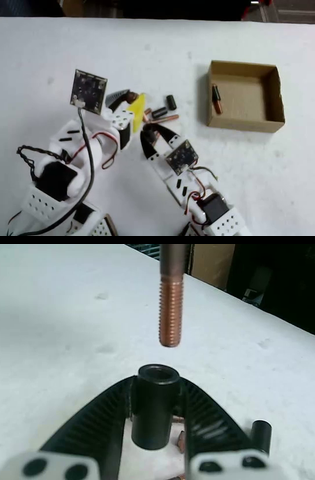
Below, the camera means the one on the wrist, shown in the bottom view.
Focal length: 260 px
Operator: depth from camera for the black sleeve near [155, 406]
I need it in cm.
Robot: 12 centimetres
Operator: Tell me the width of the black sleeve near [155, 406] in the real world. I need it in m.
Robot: 0.02 metres
